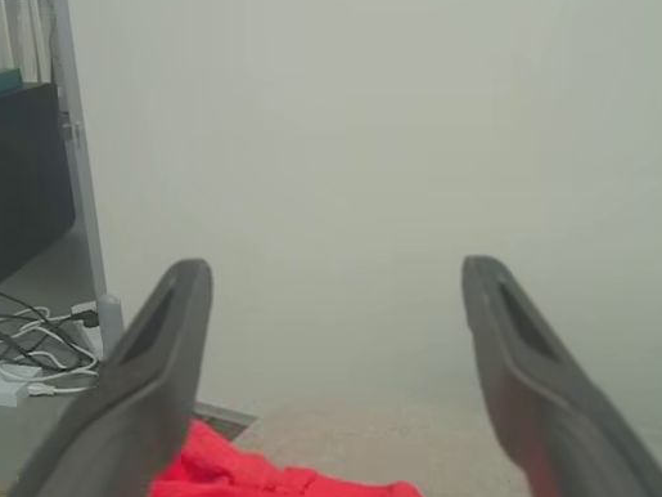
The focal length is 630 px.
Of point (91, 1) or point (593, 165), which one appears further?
point (91, 1)

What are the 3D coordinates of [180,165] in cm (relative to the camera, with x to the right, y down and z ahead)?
(-20.6, -11.5, 87.3)

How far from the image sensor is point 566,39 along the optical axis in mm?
632

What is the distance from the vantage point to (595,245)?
69.5 cm

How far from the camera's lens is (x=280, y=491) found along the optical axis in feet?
1.189

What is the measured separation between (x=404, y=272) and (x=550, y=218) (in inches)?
7.58

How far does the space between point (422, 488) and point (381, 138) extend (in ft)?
1.419

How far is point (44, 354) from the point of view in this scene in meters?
1.281

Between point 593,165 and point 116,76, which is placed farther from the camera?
point 116,76

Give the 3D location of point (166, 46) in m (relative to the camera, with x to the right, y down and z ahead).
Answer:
(-0.212, -0.261, 0.813)

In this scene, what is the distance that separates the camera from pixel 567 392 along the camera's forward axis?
0.076 m

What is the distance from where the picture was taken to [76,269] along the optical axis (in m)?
1.678

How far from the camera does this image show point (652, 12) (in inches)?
23.41

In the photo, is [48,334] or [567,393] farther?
[48,334]

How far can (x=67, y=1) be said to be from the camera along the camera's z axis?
836mm

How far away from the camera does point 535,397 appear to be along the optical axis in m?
0.077

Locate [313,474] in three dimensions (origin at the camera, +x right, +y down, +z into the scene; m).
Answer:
(-0.010, 0.134, 0.378)

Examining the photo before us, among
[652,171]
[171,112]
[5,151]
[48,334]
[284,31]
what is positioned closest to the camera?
[652,171]

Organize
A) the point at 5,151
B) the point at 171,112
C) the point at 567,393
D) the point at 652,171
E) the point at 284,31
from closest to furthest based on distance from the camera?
1. the point at 567,393
2. the point at 652,171
3. the point at 284,31
4. the point at 171,112
5. the point at 5,151

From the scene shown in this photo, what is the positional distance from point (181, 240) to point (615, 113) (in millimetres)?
593

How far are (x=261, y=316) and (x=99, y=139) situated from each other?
1.131 feet

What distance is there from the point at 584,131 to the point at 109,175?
650 millimetres

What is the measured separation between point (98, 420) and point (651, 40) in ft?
2.201
